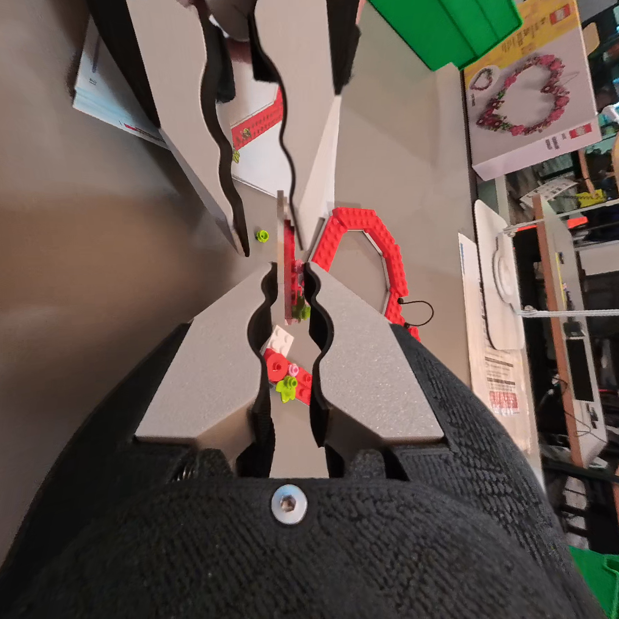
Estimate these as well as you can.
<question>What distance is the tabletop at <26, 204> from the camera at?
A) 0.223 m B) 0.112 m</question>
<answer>B) 0.112 m</answer>
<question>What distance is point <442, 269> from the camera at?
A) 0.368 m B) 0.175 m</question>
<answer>A) 0.368 m</answer>
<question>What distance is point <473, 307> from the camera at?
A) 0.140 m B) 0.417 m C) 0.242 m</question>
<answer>B) 0.417 m</answer>
